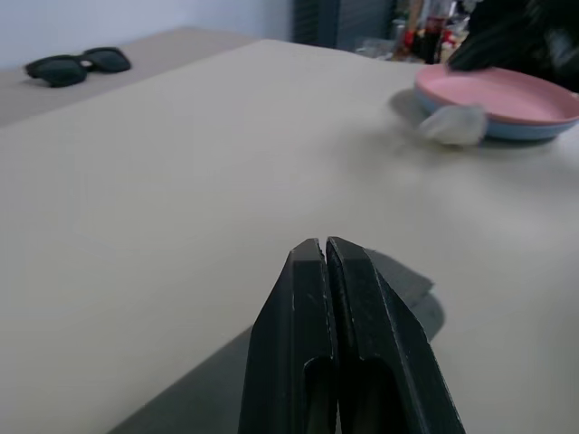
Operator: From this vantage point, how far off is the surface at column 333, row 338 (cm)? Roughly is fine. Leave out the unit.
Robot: 6
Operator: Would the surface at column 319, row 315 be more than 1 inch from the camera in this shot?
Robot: yes
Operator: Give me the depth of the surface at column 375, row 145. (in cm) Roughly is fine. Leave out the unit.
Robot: 36
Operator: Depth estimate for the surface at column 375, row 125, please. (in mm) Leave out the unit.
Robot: 401
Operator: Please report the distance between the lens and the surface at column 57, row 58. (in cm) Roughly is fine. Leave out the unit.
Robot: 48
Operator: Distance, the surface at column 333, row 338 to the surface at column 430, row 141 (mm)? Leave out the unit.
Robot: 356
